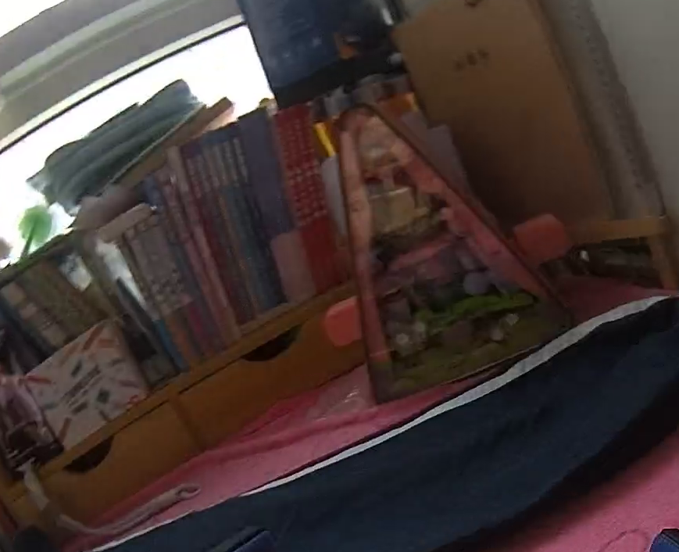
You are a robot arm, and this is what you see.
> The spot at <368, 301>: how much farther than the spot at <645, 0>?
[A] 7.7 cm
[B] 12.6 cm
[B] 12.6 cm
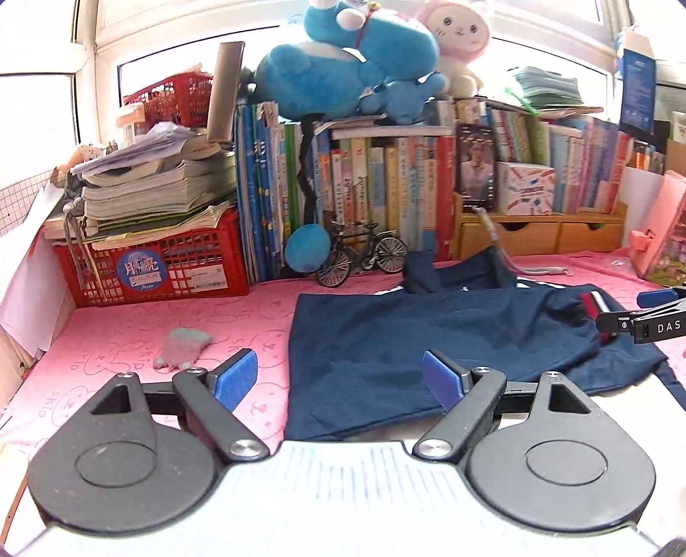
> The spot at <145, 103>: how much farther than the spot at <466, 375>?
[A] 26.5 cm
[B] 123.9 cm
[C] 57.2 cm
[A] 26.5 cm
